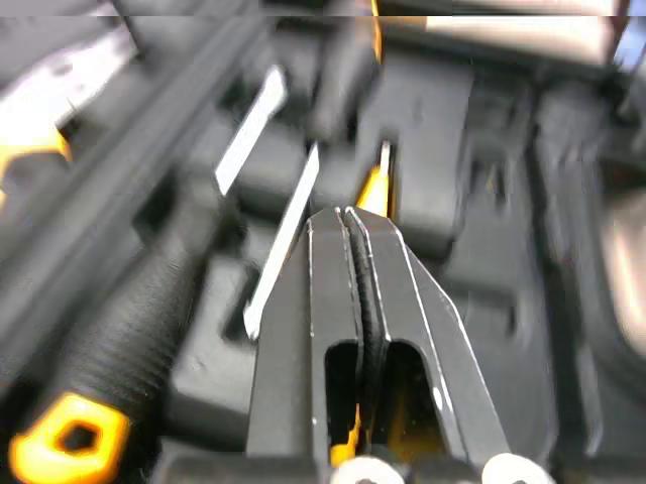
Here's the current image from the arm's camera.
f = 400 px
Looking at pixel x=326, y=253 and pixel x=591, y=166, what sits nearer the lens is pixel x=326, y=253.
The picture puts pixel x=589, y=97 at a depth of 19.6 centimetres.
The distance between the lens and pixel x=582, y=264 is 13.8 centimetres.
